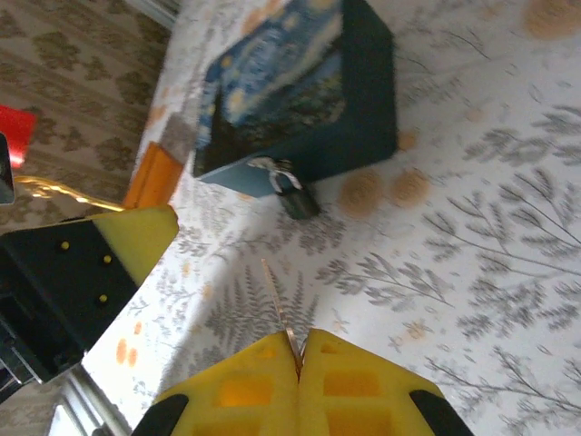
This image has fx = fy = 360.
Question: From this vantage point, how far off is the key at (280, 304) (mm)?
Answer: Roughly 307 mm from the viewpoint.

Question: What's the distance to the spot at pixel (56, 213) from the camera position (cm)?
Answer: 63.7 cm from the camera.

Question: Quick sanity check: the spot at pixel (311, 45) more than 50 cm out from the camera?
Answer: Nope

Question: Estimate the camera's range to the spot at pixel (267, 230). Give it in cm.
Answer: I'd say 35.2 cm.

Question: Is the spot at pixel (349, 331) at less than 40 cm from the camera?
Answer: Yep

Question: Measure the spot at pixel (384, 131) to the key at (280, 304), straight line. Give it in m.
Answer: approx 0.166 m

